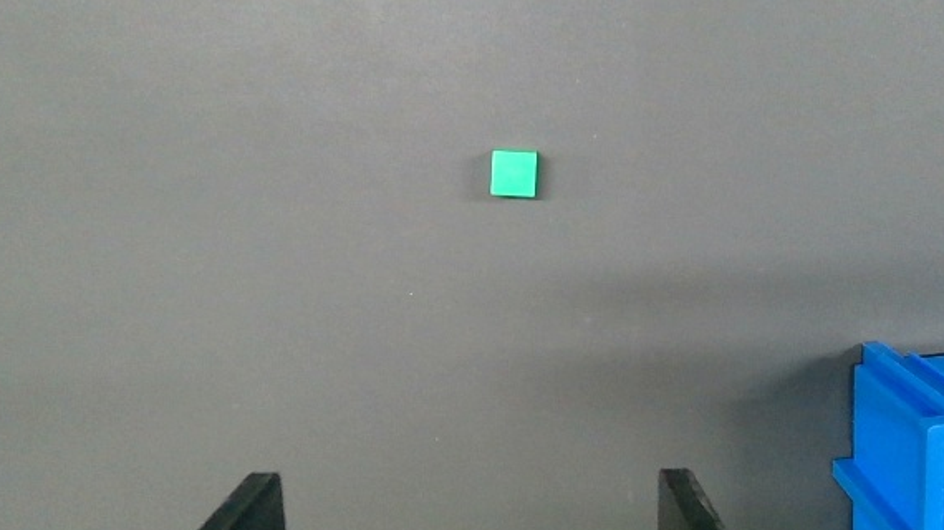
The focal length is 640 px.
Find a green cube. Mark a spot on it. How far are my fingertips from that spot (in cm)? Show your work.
Where the fingertips would meet: at (473, 513), depth ≈ 16.4 cm
Green cube: at (514, 168), depth ≈ 53.1 cm
Ahead = object depth − fingertip depth = 53.1 − 16.4 = 36.7 cm
Right of the fingertips ≈ 1.1 cm
Down from the fingertips ≈ -14.7 cm
Distance = √(ahead² + right² + down²) = √(36.7² + 1.1² + (-14.7)²) = 39.5 cm
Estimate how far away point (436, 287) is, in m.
0.573
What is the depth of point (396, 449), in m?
0.611
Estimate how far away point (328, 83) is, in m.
0.536
